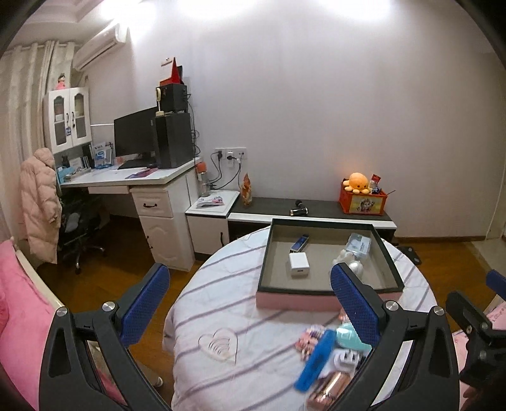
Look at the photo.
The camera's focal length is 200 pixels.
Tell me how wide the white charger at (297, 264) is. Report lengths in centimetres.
Approx. 4.8 centimetres
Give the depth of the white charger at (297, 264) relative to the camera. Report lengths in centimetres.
Approx. 38.9 centimetres
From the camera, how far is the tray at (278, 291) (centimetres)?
Approx. 29.8 centimetres
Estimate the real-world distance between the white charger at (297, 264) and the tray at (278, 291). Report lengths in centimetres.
Approx. 10.7 centimetres
